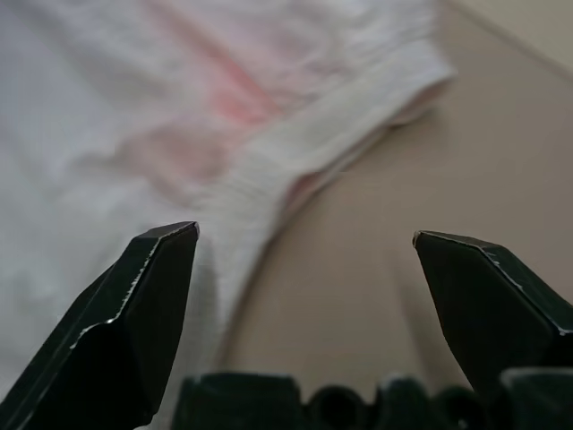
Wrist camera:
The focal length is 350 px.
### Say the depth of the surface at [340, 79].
It's about 16.6 cm away.

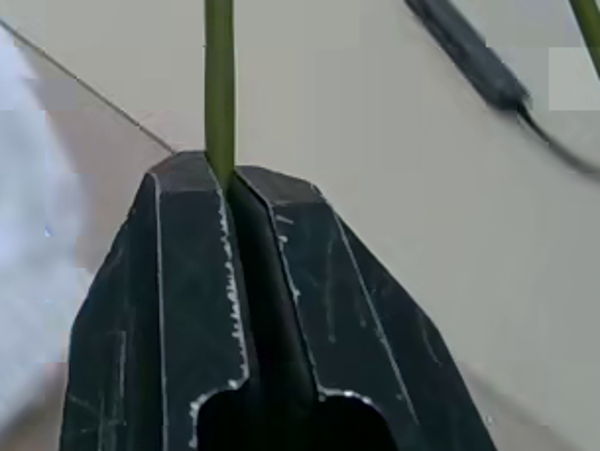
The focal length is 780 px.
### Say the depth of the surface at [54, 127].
It's about 29.7 cm away.

